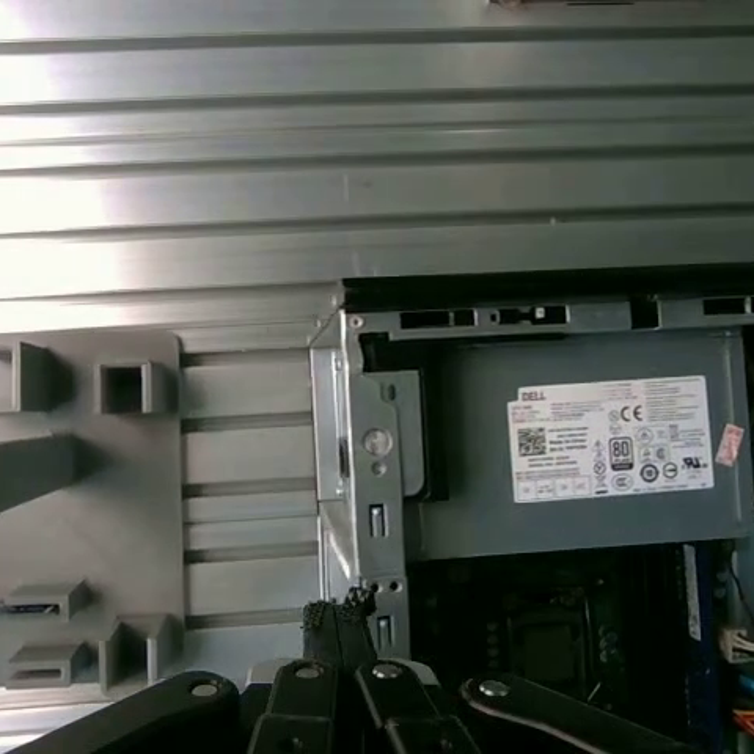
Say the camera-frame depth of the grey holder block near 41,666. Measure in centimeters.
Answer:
34.0 centimeters.
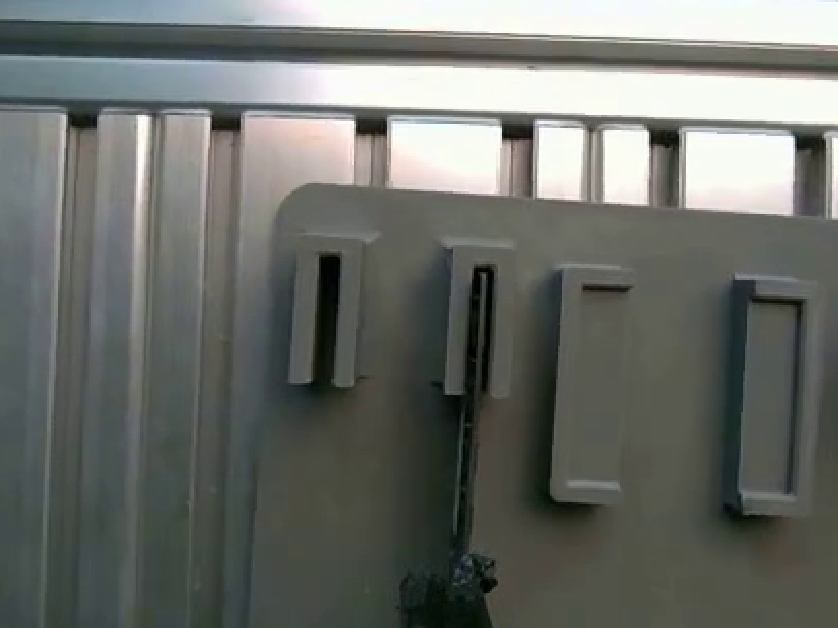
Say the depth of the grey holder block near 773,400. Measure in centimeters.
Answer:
20.2 centimeters.
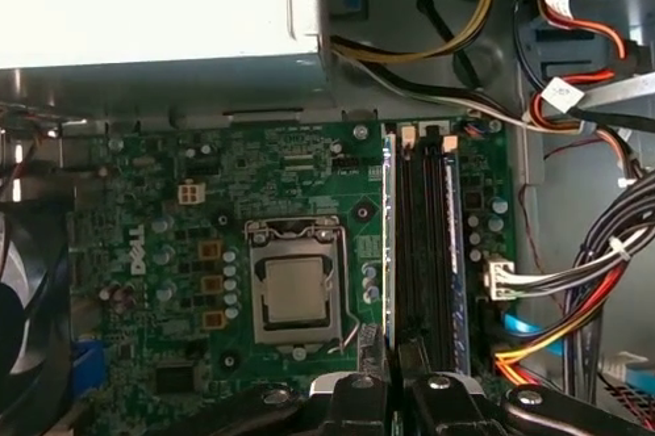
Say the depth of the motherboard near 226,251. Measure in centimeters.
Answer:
27.9 centimeters.
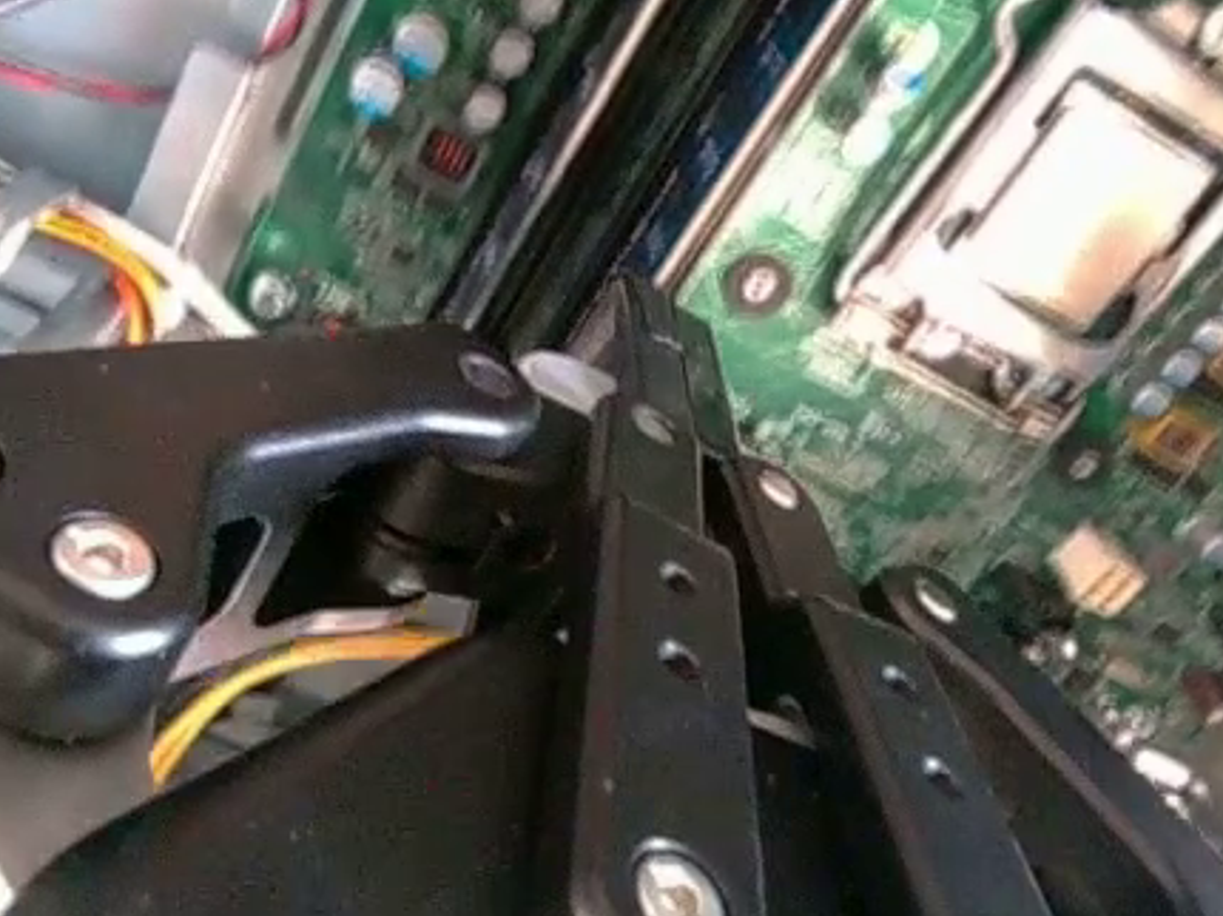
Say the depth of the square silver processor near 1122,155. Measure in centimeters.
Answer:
18.1 centimeters.
